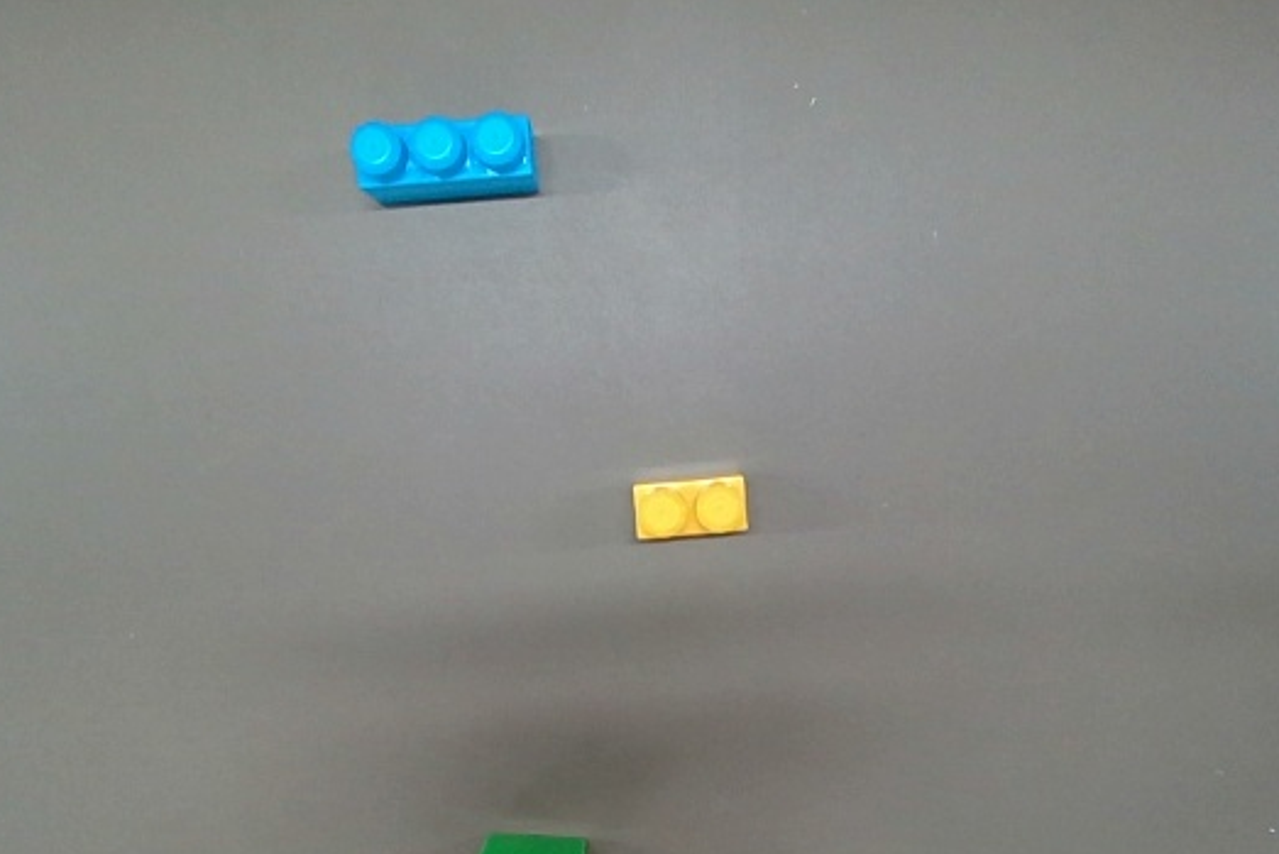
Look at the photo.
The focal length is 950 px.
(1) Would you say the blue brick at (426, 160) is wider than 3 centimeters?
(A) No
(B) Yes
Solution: B
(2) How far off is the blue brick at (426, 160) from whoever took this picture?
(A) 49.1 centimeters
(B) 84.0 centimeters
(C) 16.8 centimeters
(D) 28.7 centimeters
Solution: A
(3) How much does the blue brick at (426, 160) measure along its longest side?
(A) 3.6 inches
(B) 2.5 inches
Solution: A
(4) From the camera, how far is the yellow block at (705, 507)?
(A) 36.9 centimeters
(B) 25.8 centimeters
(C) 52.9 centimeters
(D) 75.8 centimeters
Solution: C
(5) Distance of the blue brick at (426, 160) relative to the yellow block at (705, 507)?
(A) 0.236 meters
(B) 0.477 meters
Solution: A
